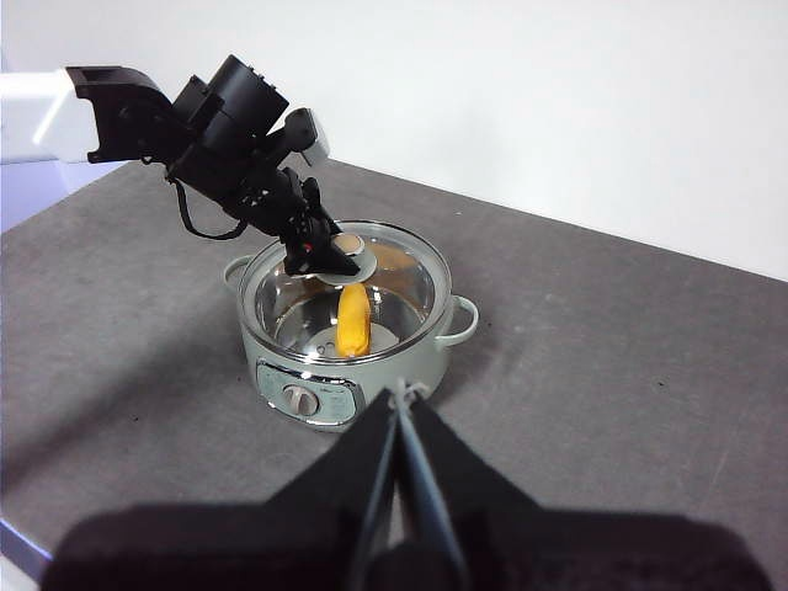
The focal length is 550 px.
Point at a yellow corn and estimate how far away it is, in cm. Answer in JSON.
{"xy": [353, 304], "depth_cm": 65.4}
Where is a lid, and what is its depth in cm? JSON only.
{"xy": [288, 310], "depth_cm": 69.3}
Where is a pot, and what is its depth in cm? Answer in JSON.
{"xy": [321, 388], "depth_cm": 55.4}
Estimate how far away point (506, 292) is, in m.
0.811
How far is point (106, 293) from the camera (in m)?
0.801
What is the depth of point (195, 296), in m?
0.799
